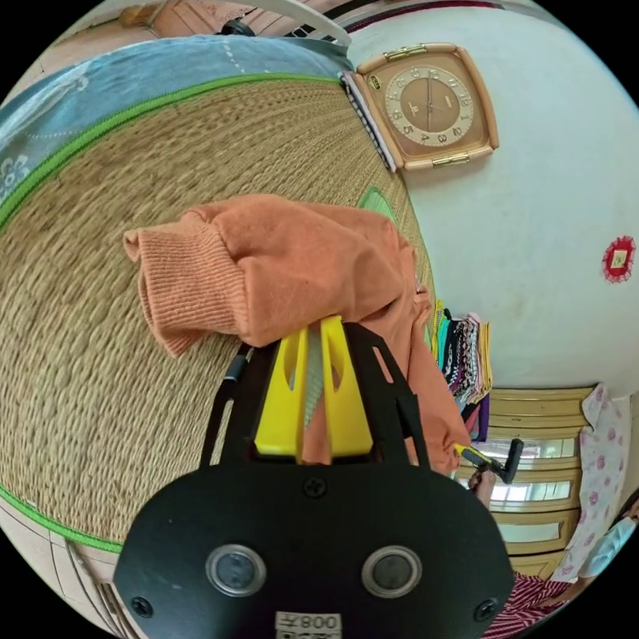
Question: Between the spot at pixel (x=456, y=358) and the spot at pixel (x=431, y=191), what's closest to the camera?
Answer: The spot at pixel (x=431, y=191).

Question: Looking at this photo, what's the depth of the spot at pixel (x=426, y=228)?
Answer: Approximately 967 mm.

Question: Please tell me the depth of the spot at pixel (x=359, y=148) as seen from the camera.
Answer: Approximately 520 mm.

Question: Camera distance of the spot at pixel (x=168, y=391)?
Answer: Approximately 166 mm.

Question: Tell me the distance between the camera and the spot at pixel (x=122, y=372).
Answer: Approximately 134 mm.

